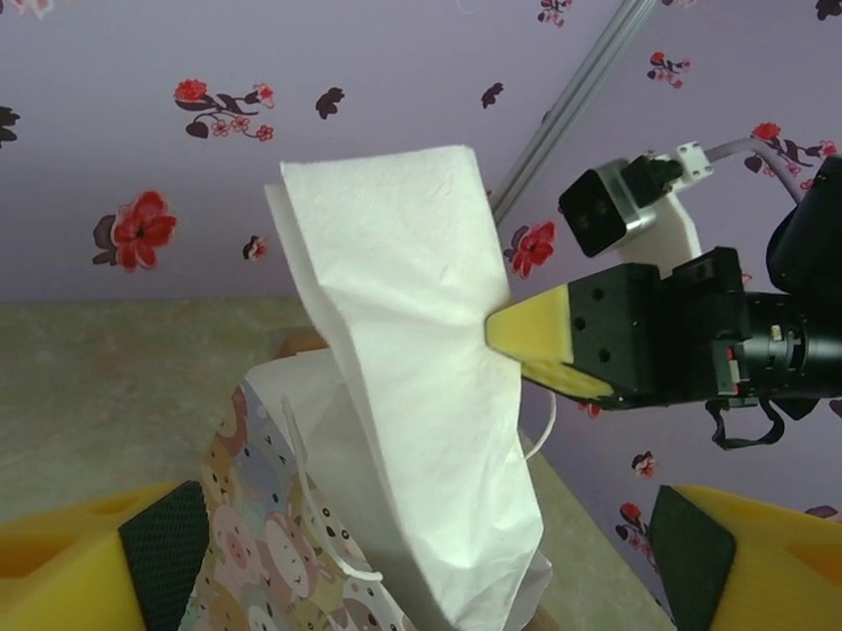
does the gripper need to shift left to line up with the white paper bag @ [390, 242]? yep
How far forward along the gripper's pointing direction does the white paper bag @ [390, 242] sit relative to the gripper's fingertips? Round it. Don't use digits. five inches
